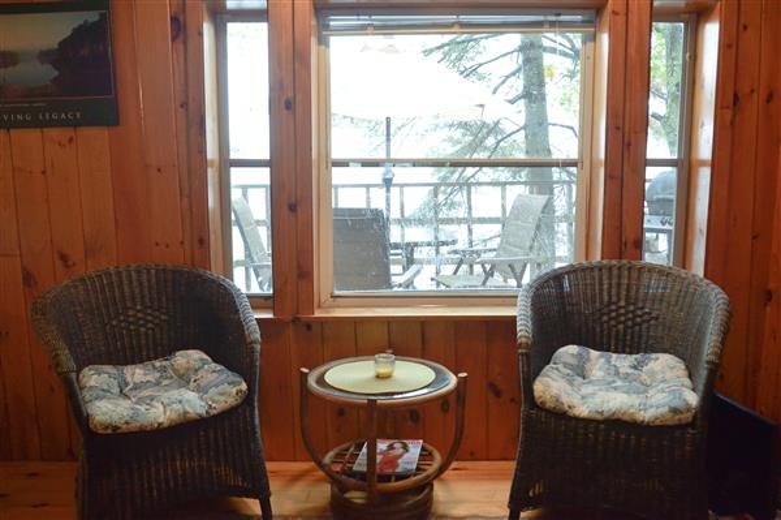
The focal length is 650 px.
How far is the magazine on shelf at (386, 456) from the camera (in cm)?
233.8
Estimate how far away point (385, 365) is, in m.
2.186
